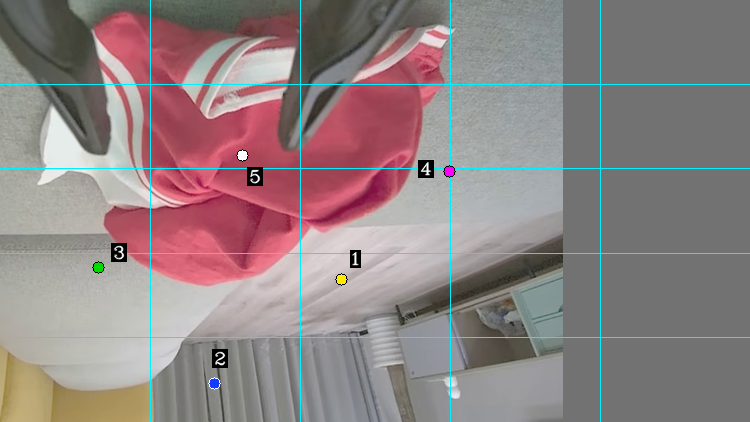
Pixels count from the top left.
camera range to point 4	0.41 m.
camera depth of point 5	0.20 m.
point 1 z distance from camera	2.34 m.
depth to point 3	0.60 m.
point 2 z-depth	3.56 m.
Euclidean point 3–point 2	3.26 m.
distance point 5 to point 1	2.20 m.
